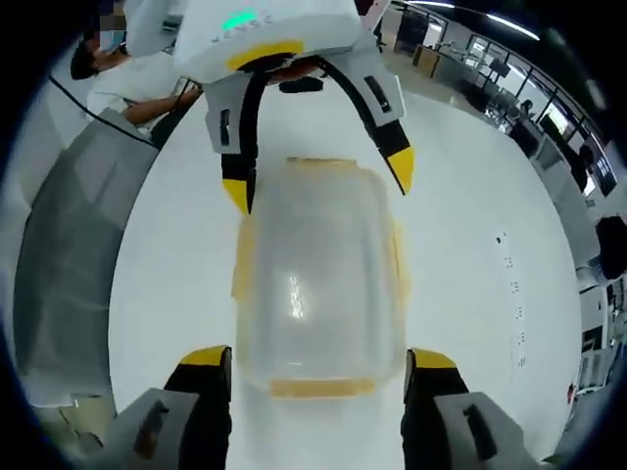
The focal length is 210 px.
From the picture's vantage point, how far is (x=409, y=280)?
0.685 feet

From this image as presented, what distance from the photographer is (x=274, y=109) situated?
33.0cm

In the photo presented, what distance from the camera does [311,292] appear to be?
19.8 centimetres

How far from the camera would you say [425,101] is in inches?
16.38

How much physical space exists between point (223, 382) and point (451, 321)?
0.765 feet

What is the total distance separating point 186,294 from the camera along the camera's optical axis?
0.189 meters

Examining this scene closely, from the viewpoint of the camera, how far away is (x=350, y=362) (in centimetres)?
17.3

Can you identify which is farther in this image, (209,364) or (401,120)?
(401,120)

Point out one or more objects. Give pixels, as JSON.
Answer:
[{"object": "clear plastic food container", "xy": [318, 265]}, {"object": "seated person", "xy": [128, 82]}]

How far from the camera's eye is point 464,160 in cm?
31.3

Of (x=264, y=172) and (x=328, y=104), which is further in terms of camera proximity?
(x=328, y=104)

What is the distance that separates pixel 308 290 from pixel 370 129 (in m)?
0.151

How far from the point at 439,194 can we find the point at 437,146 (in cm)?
14.3

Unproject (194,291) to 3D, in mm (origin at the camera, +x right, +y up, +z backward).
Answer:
(-128, -44, -192)

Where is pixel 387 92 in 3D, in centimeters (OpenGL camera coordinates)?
(4.3, 9.3, -9.0)

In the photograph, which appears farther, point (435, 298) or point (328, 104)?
point (328, 104)

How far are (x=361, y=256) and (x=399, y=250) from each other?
4.9 cm

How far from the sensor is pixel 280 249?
0.213 meters
